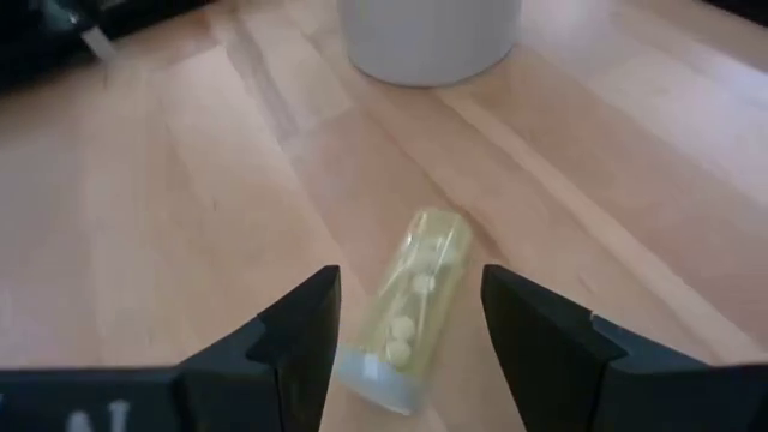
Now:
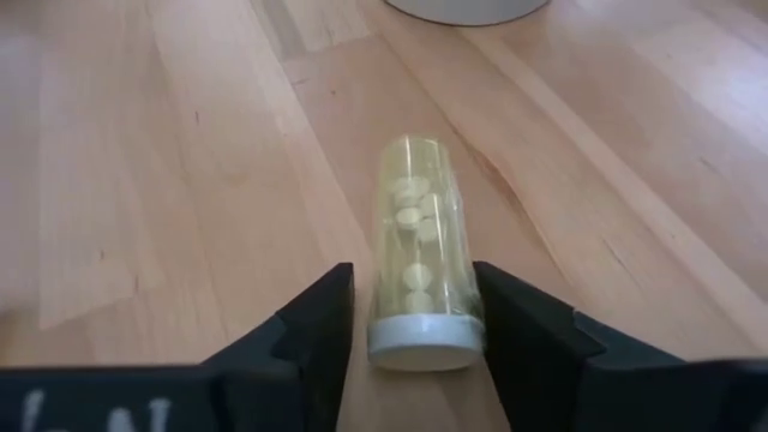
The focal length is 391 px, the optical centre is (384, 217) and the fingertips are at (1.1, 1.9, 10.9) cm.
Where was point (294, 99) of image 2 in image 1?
[294, 176]
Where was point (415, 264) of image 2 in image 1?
[403, 316]
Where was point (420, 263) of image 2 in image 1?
[407, 316]
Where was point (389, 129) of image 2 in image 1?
[380, 194]
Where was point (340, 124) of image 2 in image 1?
[336, 195]
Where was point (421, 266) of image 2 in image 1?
[408, 318]
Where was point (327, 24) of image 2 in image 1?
[315, 102]
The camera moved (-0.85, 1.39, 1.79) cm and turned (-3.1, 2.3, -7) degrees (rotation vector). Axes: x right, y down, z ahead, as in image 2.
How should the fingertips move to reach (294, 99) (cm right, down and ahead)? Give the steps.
Same point in image 1: (294, 176)
Lens distortion: small
With the camera's turn undone = (294, 176) rotated by (3.1, -2.3, 7) degrees = (284, 142)
Parallax in y = 142 - 99 = 43 px
Pixels from centre = 142 - 217 = -75 px
Depth = (focal length × move down - pixels from centre × move ahead) / parallax = (391 × 1.39 - (-75) × 1.79) / 43 = (543.49 - (-134.25)) / 43 = 677.74 / 43 = 15.8 cm
Right of the camera = (x - centre x) × depth / focal length = (294 - 384) × 15.8 / 391 = -3.6 cm
Down from the camera = (y - centre y) × depth / focal length = (99 - 217) × 15.8 / 391 = -4.8 cm
Offset = (right, down, depth) - fingertips = (-3.6, -4.8, 15.8) - (1.1, 1.9, 10.9) = (-4.7, -6.7, 4.9) cm
Would the fingertips close on that exact spot? no
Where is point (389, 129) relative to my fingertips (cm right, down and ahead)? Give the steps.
Same point in image 1: (380, 194)
Lens distortion: small
With the camera's turn undone = (380, 194) rotated by (3.1, -2.3, 7) degrees = (368, 171)
Parallax in y = 171 - 129 = 42 px
Pixels from centre = 171 - 217 = -46 px
Depth = (focal length × move down - pixels from centre × move ahead) / parallax = (391 × 1.39 - (-46) × 1.79) / 42 = (543.49 - (-82.34)) / 42 = 625.83 / 42 = 14.9 cm
Right of the camera = (x - centre x) × depth / focal length = (389 - 384) × 14.9 / 391 = 0.2 cm
Down from the camera = (y - centre y) × depth / focal length = (129 - 217) × 14.9 / 391 = -3.4 cm
Offset = (right, down, depth) - fingertips = (0.2, -3.4, 14.9) - (1.1, 1.9, 10.9) = (-0.9, -5.3, 4.0) cm
Would the fingertips close on that exact spot? no
